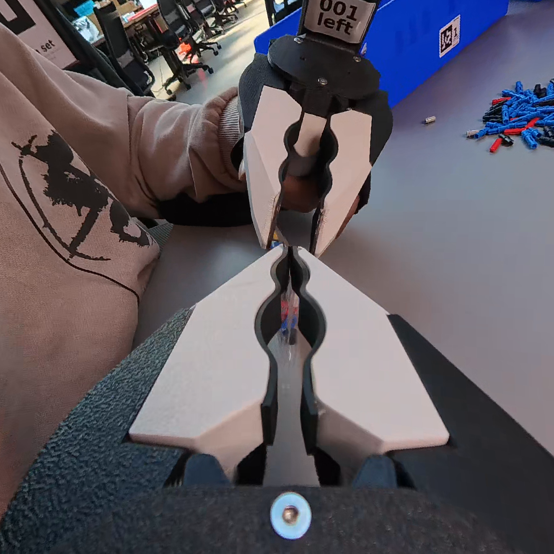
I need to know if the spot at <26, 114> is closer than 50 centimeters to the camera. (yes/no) Yes
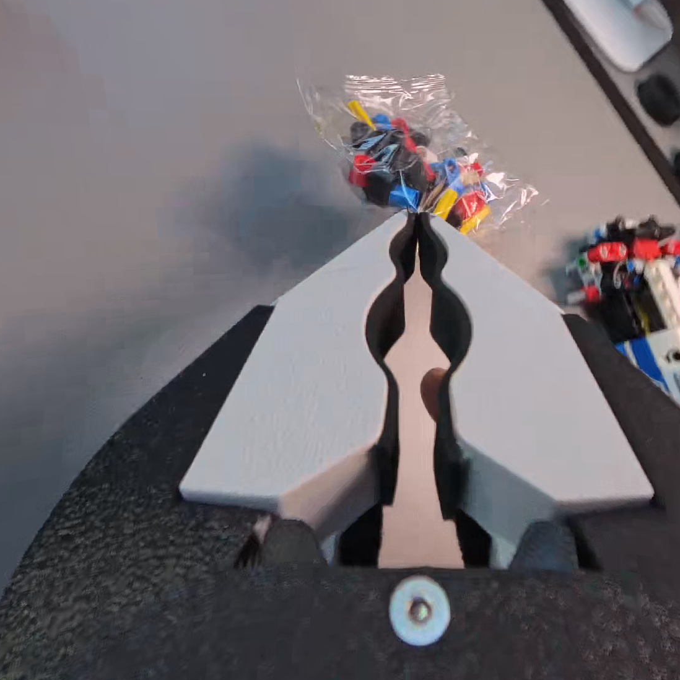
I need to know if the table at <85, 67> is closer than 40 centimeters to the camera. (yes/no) Yes
